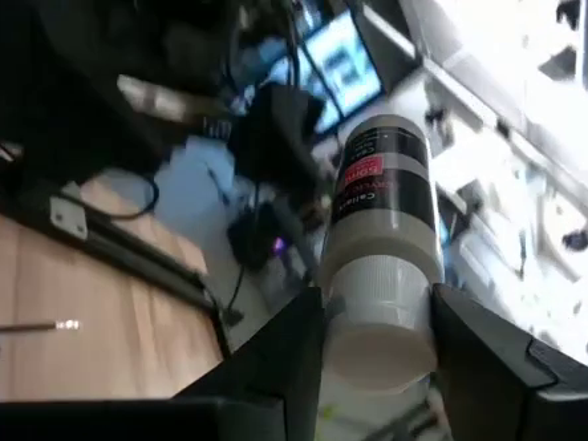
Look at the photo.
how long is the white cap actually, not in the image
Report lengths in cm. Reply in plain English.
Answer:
The estimated length of the white cap is 3.2 cm.
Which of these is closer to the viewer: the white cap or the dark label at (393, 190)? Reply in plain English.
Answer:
The white cap and the dark label at (393, 190) differ in depth, and the closer of them is the white cap.
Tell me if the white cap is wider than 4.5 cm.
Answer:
Nope
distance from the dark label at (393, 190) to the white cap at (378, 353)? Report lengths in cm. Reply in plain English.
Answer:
distance from the dark label at (393, 190) to the white cap at (378, 353) is roughly 5.0 cm
